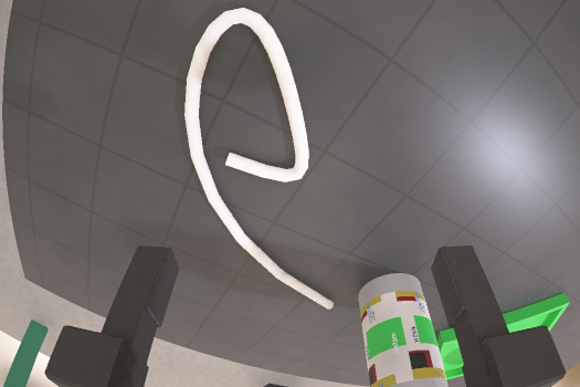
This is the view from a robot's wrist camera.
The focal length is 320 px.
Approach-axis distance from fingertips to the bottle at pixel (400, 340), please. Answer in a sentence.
The gripper's remaining advance to be level with the bottle at pixel (400, 340) is 15 millimetres.

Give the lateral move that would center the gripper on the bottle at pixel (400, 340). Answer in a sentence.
In the left-right direction, the bottle at pixel (400, 340) is displaced from the claw by 56 millimetres right.

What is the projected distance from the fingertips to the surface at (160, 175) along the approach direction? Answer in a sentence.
Counting only the direction the gripper points, the surface at (160, 175) is ahead of the jaw tips by 64 millimetres.

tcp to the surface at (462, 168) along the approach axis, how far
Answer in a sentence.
The approach depth from the fingertips to the surface at (462, 168) is about 66 millimetres.

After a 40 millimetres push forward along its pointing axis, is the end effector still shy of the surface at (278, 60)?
yes

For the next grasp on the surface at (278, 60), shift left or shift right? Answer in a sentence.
To grasp the surface at (278, 60), the jaws have to slide left.

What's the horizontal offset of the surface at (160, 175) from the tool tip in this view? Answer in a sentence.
The left/right gap between the gripper fingers and the surface at (160, 175) measures 77 millimetres left.

